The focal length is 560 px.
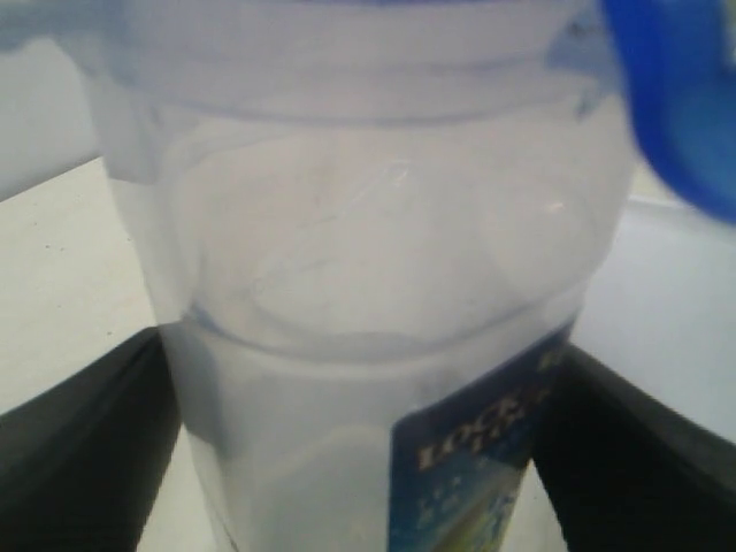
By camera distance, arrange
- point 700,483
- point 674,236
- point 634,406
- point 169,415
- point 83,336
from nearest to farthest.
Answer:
1. point 700,483
2. point 634,406
3. point 169,415
4. point 83,336
5. point 674,236

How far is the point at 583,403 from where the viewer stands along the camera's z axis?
0.098 metres

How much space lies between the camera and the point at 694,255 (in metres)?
0.294

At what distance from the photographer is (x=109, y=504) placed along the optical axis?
0.295 feet

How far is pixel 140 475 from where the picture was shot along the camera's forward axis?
101mm

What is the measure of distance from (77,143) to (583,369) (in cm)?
40.4

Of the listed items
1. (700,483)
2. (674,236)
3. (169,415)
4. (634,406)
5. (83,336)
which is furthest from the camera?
(674,236)

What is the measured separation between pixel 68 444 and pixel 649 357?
0.221 metres

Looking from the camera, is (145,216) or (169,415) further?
(145,216)

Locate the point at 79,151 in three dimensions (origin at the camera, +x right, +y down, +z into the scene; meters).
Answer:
(-0.206, -0.071, 0.412)

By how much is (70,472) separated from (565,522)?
0.084 metres

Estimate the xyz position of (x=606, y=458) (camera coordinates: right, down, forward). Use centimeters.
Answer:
(3.8, 3.3, 9.1)

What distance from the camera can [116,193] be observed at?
1.192 feet

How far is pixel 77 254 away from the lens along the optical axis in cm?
30.3

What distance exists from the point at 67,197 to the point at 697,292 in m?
0.361

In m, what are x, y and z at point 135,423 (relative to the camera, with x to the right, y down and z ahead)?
(-0.039, 0.030, 0.097)

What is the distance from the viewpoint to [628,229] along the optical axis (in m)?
0.315

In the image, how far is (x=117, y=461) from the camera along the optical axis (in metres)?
0.092

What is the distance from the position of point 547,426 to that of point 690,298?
0.191 meters

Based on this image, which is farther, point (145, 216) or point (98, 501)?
point (145, 216)

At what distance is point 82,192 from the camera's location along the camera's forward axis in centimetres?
36.6

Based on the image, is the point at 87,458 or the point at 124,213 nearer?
the point at 87,458
